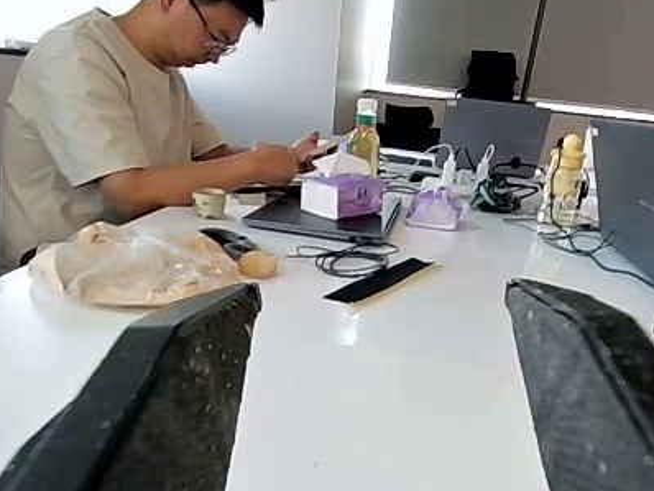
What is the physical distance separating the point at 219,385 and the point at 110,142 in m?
0.886

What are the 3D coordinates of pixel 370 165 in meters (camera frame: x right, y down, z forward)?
(0.083, -0.150, 0.934)

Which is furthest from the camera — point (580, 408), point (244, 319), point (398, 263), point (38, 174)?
point (38, 174)

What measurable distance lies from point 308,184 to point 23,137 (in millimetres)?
499

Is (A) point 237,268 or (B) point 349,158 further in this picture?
(B) point 349,158

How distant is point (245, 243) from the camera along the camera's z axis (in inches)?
26.79

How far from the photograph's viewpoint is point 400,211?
0.997 meters

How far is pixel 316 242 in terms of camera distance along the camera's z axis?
77.1cm

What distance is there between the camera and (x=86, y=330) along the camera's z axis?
0.475 metres

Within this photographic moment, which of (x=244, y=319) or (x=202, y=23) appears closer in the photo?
(x=244, y=319)

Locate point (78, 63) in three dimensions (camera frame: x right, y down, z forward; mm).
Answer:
(-414, -304, 891)

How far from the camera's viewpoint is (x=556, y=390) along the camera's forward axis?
7.3 cm

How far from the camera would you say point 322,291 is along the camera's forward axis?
59.7cm

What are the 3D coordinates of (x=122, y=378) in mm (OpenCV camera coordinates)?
(-25, 17, 64)

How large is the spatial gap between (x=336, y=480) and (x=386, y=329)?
0.737 feet

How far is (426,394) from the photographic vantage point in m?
0.408

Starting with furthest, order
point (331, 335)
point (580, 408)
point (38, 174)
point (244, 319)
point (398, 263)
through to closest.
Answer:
point (38, 174)
point (398, 263)
point (331, 335)
point (244, 319)
point (580, 408)

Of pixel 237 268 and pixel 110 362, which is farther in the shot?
pixel 237 268

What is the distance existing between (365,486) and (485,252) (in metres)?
0.573

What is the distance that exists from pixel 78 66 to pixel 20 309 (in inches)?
21.22

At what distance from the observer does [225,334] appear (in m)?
0.086

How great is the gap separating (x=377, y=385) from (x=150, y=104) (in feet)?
2.632

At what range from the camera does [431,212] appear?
2.961ft
